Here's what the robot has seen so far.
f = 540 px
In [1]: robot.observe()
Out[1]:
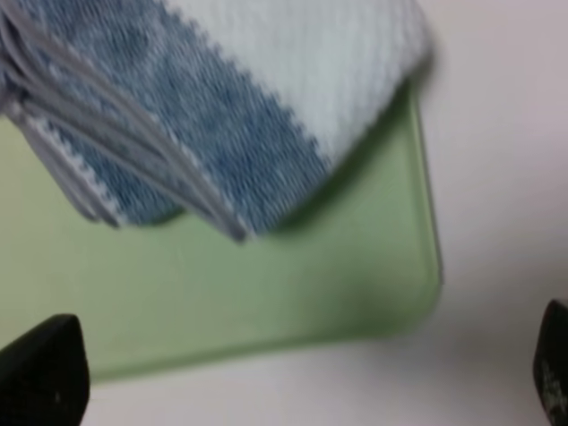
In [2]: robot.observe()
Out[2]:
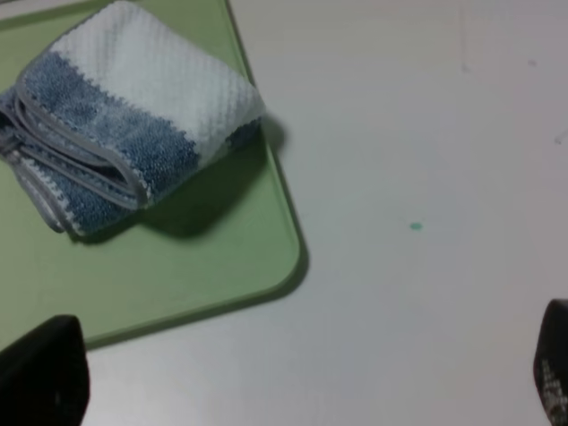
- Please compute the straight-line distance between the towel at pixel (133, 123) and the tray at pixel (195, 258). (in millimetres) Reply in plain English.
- The Euclidean distance from the towel at pixel (133, 123) to the tray at pixel (195, 258) measures 101 mm.
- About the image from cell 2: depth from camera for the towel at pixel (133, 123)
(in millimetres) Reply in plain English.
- Looking through the camera, the towel at pixel (133, 123) is about 370 mm away.
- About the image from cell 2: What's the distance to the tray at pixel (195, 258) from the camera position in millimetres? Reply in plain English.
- The camera is separated from the tray at pixel (195, 258) by 383 mm.
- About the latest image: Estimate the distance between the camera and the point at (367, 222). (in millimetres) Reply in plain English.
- The camera depth at the point at (367, 222) is 391 mm.
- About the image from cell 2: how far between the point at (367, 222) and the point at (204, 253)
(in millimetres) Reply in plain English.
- Going straight from the point at (367, 222) to the point at (204, 253) covers 118 mm.
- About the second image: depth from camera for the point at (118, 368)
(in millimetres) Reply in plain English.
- From the look of it, the point at (118, 368) is 347 mm from the camera.
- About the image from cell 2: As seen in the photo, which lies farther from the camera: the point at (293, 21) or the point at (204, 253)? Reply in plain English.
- Comparing the point at (204, 253) and the point at (293, 21), the more distant object is the point at (293, 21).
